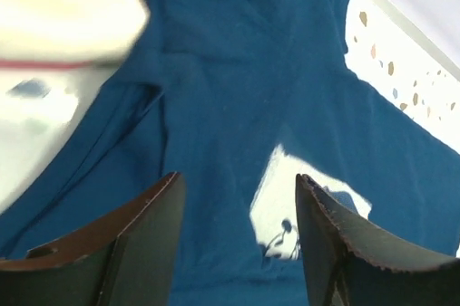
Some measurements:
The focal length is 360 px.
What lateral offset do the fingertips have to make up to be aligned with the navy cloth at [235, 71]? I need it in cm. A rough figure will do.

left: 1 centimetre

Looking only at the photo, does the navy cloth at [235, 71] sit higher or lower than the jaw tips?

higher

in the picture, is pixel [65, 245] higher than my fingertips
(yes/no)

no

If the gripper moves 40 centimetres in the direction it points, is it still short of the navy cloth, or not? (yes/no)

no

